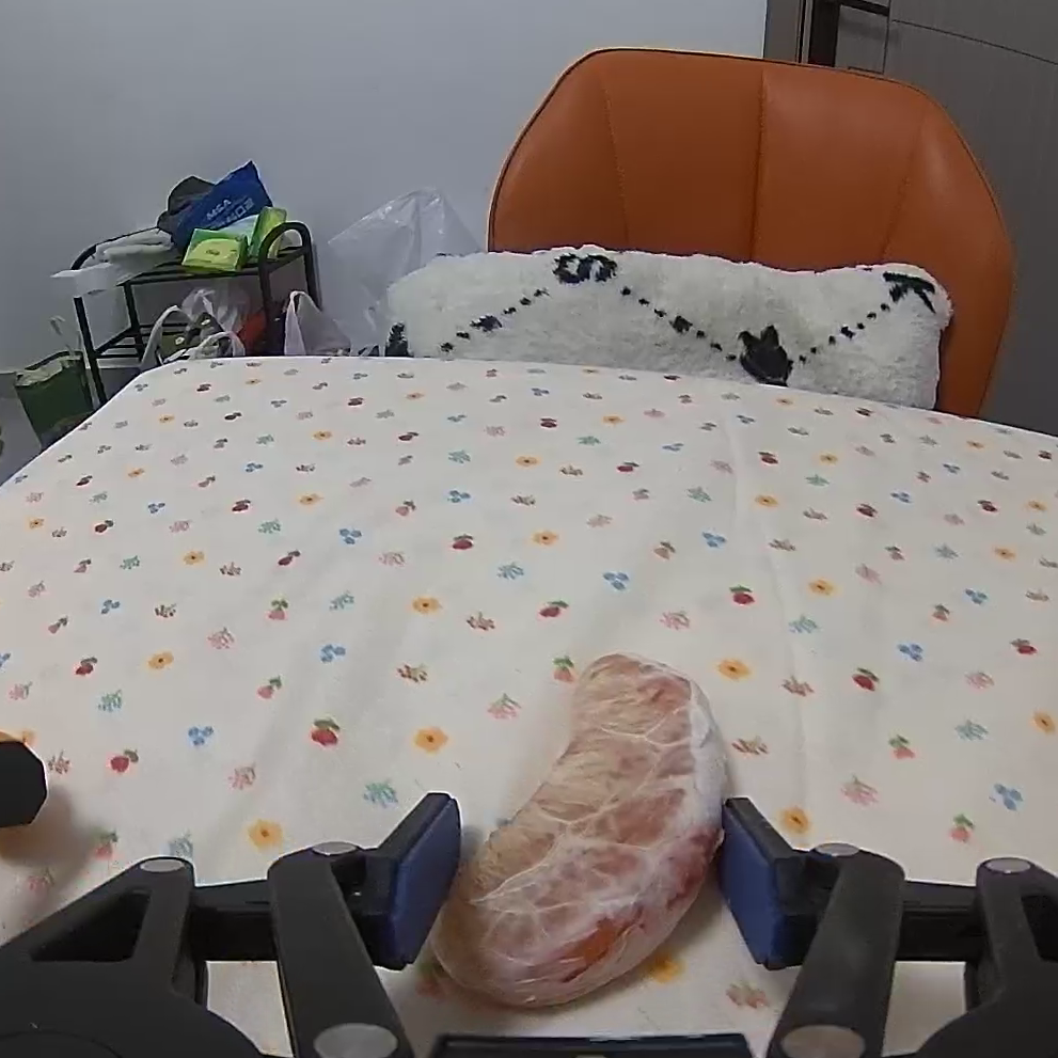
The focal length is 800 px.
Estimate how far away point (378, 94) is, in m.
1.42
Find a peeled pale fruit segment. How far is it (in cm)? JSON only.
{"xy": [589, 878], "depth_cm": 12.2}
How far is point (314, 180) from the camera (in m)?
1.57
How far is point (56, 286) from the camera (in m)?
1.52
